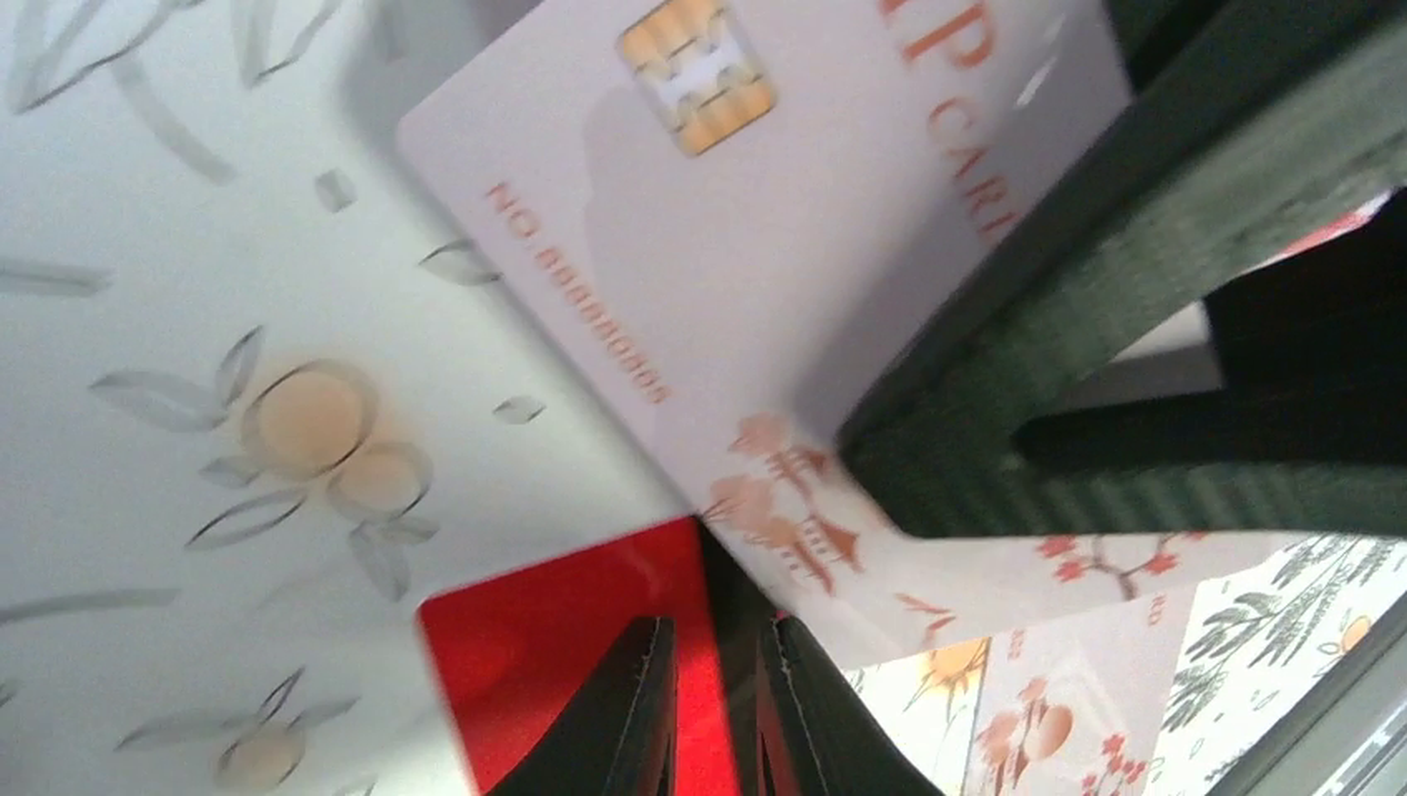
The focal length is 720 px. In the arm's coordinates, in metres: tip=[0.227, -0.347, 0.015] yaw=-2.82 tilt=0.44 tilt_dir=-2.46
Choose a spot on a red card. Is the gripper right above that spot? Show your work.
Red card: pixel (546, 647)
Where the gripper would land: (699, 625)
Offset right in the picture ~ -0.022 m
Offset up in the picture ~ 0.002 m
Picture right, in the arm's axes = (cos(yaw), sin(yaw)) = (cos(-2.82), sin(-2.82)) = (-0.949, -0.316)
Picture up, in the arm's axes = (-sin(yaw), cos(yaw)) = (0.316, -0.949)
Move = offset right * picture right + offset up * picture up = -0.022 * (-0.949, -0.316) + 0.002 * (0.316, -0.949) = (0.022, 0.005) m
Target = tip + move = (0.227, -0.347) + (0.022, 0.005) = (0.249, -0.342) m
Distance to move = sqrt(0.022**2 + 0.005**2) = 0.023 m
Lined up (within 0.02 m)? 0.023 >= 0.02, so no
